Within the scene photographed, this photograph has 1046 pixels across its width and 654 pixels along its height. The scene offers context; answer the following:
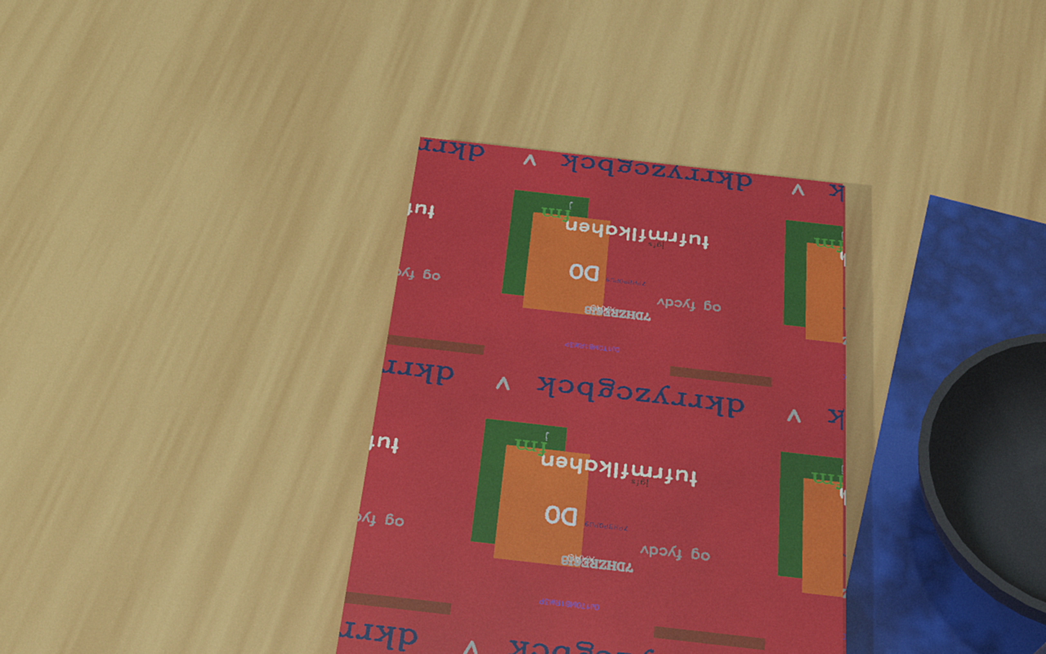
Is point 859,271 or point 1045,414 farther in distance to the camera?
point 859,271

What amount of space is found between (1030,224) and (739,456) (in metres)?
0.144

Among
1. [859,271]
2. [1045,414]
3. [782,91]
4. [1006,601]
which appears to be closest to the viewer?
[1006,601]

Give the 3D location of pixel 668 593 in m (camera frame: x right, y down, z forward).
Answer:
(0.041, 0.075, 0.556)

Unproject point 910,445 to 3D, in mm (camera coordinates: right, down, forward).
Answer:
(118, 36, 600)

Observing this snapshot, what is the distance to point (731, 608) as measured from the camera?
55.5 centimetres

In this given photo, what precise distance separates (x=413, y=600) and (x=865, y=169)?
0.740 feet

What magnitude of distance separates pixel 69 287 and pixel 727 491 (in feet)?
0.703

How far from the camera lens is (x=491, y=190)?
0.636 metres

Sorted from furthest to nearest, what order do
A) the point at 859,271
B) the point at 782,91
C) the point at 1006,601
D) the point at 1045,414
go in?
the point at 782,91
the point at 859,271
the point at 1045,414
the point at 1006,601

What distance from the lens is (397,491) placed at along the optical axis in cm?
57.0

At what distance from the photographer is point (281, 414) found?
594 mm

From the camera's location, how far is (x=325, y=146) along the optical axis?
0.655 m

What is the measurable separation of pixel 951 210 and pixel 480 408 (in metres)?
0.180

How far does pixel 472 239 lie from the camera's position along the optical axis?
24.56 inches

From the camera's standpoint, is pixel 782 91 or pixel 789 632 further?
pixel 782 91

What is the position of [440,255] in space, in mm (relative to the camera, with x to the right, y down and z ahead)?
(-26, -22, 620)

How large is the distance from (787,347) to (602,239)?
0.068m

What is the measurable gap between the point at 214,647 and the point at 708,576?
140 millimetres

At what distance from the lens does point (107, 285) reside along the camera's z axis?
61.8cm

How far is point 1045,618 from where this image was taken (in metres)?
0.538

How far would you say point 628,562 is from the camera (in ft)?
1.841
